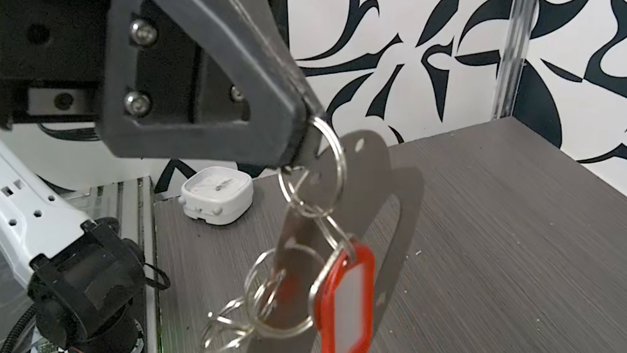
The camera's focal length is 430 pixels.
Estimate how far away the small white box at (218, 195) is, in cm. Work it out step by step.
Physical size: about 10.3 cm
Opposite edges: (183, 185), (250, 204)
Size in the image = sqrt((250 - 183)^2 + (204 - 185)^2) = 70 px
Depth = focal length * physical size / size in the image = 430 * 10.3 / 70 = 63.3 cm
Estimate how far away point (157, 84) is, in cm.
13.6
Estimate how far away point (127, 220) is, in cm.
63.8
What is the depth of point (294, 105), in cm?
10.4
